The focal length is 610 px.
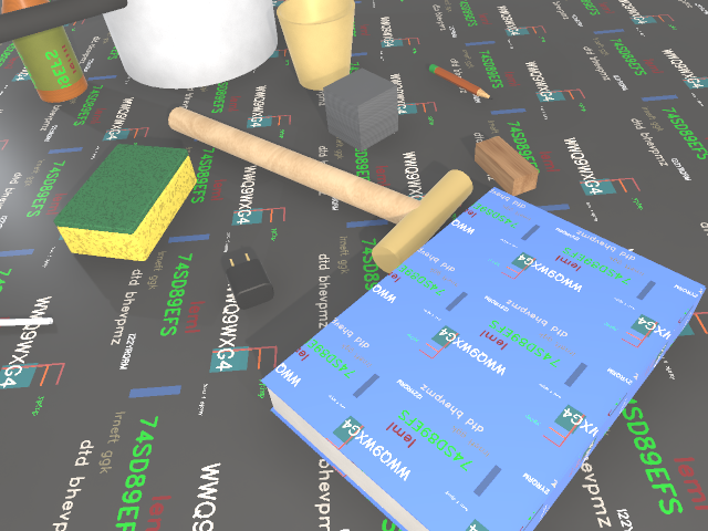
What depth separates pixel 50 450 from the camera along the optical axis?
0.383 m

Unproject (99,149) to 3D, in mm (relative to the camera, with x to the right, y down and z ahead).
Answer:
(-261, -118, 621)

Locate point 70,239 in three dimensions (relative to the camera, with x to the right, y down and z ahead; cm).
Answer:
(-23.3, -2.1, 49.8)

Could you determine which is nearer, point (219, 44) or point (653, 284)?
point (653, 284)

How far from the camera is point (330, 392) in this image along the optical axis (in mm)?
358

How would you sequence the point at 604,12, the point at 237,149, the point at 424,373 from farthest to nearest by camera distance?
1. the point at 604,12
2. the point at 237,149
3. the point at 424,373

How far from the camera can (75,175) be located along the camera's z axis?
1.945 feet

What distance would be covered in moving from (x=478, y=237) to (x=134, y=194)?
28.2cm

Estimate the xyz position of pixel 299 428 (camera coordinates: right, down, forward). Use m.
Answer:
(-0.034, 0.101, 0.374)

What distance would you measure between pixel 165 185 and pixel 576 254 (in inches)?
13.12

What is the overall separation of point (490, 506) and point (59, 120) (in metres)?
0.607

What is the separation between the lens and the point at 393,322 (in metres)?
0.391

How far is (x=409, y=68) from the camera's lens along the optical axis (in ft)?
2.269

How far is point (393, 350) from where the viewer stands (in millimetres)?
375

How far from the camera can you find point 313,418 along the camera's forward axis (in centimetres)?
34.6

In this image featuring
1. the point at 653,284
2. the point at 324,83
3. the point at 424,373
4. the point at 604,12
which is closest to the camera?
the point at 424,373

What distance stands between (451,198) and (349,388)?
20.2cm

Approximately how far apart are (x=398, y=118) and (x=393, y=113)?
0.111ft

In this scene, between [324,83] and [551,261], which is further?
[324,83]

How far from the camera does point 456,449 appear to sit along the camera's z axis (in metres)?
0.326

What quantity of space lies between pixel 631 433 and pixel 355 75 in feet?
1.306

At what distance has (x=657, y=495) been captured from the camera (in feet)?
1.100
